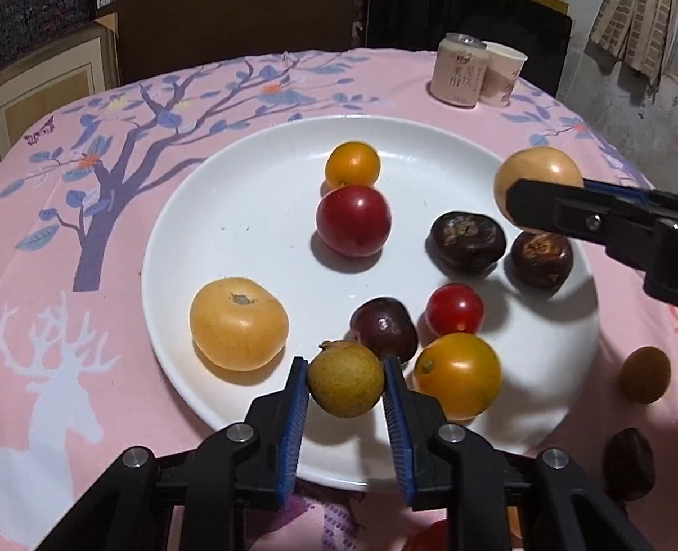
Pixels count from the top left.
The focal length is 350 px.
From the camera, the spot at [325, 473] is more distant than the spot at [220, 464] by 4.1 cm.
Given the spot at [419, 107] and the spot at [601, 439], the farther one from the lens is the spot at [419, 107].
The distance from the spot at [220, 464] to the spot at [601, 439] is 19.5 cm.
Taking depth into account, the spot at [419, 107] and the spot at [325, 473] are 38.6 cm apart.
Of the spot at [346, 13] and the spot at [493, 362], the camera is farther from the spot at [346, 13].
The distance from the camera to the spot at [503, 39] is 106.6 cm.
